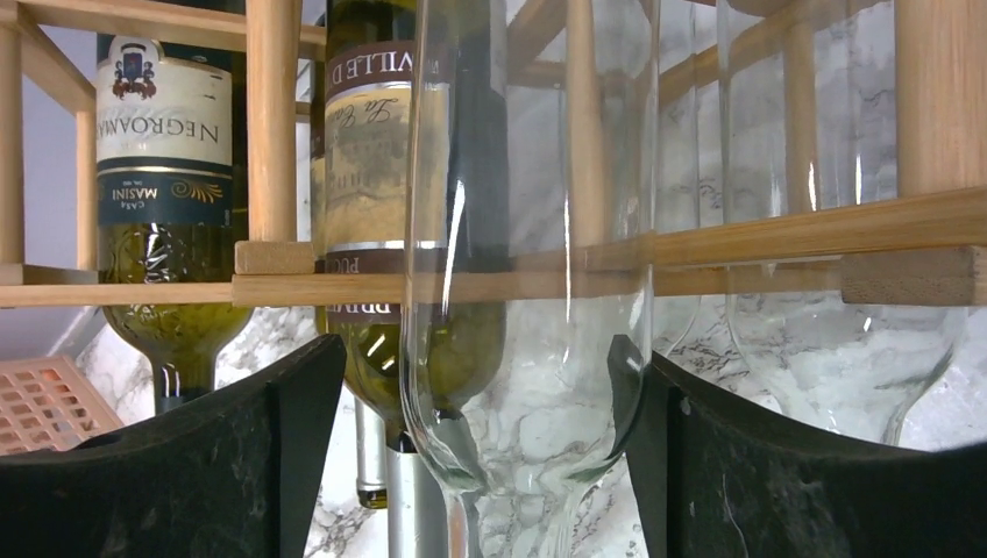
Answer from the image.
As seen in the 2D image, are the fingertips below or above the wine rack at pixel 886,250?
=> Below.
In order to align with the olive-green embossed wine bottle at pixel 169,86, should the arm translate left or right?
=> Left.
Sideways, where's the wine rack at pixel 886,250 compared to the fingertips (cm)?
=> 7.0cm to the right.
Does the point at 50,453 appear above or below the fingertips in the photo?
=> Below.
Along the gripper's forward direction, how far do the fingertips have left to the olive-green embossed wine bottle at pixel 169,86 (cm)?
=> Roughly 14.7cm.
